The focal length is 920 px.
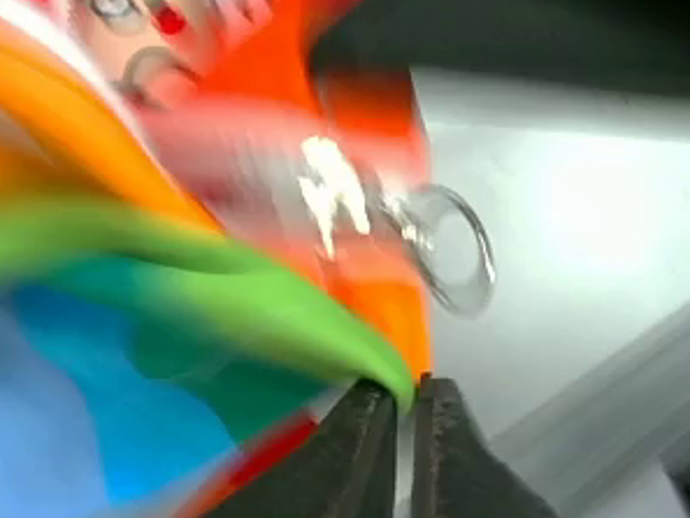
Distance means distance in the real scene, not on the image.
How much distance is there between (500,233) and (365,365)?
0.249 metres

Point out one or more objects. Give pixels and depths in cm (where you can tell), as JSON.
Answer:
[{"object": "pull ring", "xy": [456, 242]}, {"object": "striped hem", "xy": [272, 321], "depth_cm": 16.1}]

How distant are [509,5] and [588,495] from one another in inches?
10.90

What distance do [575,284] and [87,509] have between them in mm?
249

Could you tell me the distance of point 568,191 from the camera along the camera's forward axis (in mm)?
428

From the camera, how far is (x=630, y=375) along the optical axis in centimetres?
41.3

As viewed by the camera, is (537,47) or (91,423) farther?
(91,423)

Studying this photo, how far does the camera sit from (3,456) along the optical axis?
0.246 metres

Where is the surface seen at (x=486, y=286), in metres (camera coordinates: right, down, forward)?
(0.061, 0.012, 0.389)

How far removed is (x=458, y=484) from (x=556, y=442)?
30.4 cm

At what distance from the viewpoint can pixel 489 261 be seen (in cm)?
39.4

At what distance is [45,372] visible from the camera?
0.240 m

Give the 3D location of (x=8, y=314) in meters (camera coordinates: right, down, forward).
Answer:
(-0.083, 0.014, 0.235)

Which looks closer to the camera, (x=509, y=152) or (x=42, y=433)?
(x=42, y=433)

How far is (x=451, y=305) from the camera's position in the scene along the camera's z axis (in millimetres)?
379

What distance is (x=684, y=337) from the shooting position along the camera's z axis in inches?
17.18

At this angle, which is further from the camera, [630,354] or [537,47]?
[630,354]

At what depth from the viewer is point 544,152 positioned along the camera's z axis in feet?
1.406
